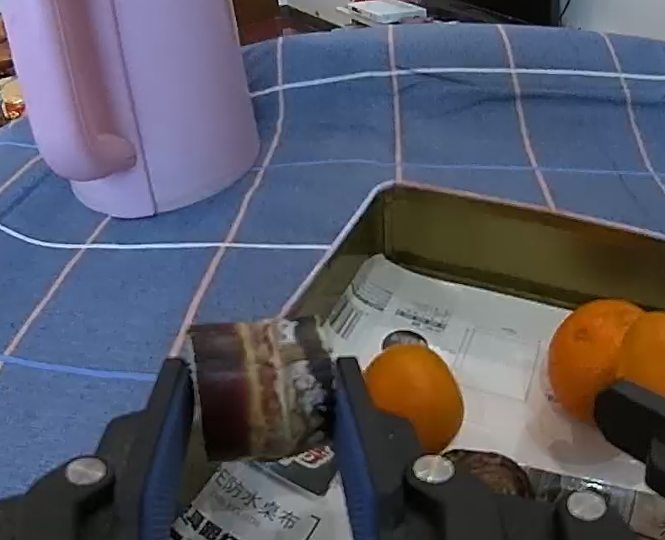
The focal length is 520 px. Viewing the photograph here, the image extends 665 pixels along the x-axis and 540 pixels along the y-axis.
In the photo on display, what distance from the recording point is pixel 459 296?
22.3cm

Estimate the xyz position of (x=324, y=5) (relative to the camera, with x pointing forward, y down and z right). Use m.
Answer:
(3.256, -1.830, -0.008)

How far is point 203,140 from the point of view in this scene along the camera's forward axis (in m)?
0.294

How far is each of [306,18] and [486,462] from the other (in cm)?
395.5

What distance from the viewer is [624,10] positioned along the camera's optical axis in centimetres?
122.6

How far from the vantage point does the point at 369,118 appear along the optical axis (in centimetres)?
35.4

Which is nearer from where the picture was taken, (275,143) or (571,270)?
(571,270)

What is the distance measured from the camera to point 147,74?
249 millimetres

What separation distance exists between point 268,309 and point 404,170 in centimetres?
13.7

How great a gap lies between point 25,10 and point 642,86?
39.5 cm

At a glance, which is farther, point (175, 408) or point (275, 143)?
point (275, 143)

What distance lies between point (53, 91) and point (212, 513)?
0.181m

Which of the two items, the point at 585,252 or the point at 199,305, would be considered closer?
the point at 585,252

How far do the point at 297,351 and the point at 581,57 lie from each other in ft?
1.134

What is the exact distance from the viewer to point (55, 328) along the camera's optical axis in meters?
0.220

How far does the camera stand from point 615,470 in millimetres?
150

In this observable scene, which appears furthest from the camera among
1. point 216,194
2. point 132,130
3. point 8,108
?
point 8,108

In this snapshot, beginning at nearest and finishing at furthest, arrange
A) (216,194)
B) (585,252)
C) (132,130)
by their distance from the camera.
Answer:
(585,252), (132,130), (216,194)

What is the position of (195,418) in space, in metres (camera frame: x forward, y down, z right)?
(0.113, 0.035, -0.031)

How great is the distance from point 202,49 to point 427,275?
0.176m

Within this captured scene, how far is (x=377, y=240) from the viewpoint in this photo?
0.229m

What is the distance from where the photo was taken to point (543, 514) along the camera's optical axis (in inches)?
2.95

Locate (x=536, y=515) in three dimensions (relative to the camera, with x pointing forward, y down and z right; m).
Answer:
(0.075, 0.041, 0.035)
